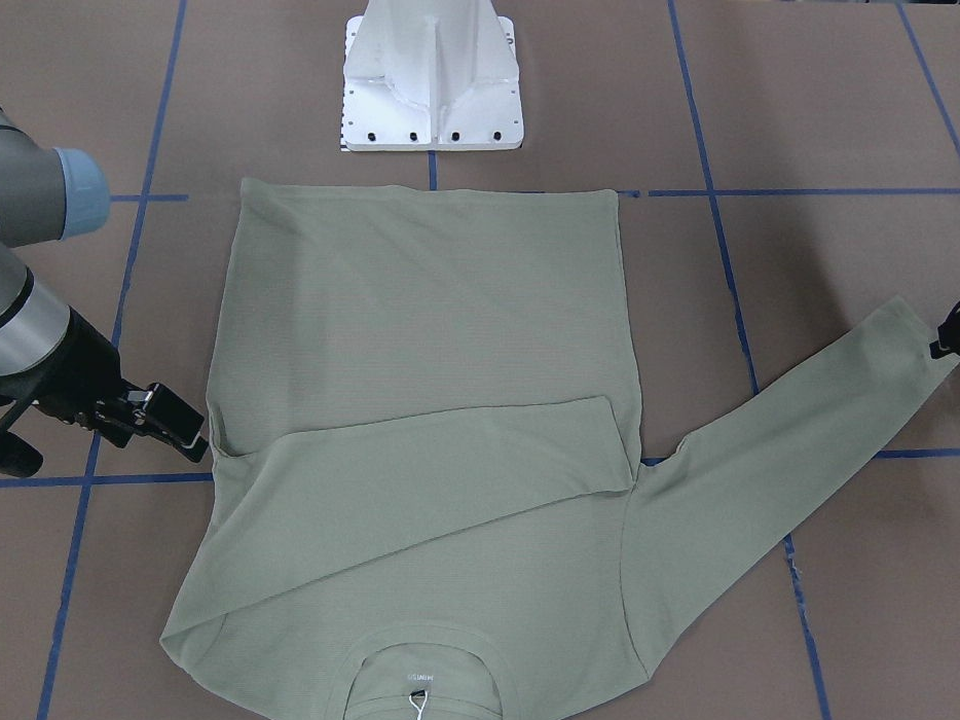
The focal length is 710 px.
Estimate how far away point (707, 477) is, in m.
0.830
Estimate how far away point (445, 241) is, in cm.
96.2
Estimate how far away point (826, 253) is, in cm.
99.1
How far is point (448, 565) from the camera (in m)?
0.786
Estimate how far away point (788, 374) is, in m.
0.902
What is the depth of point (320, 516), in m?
0.803
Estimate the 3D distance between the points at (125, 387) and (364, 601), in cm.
34.2
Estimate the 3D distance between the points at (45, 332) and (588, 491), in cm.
56.1
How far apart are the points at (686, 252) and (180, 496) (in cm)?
71.5
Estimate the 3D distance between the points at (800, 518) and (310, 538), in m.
0.560
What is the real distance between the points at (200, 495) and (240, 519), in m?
0.067
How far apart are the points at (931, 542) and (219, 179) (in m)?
1.020
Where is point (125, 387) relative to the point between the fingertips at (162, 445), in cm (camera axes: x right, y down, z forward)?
1.2, -5.7, -9.3
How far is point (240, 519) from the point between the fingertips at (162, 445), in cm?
14.6
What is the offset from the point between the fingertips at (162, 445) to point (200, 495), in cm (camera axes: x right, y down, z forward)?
-1.9, 7.0, 13.8
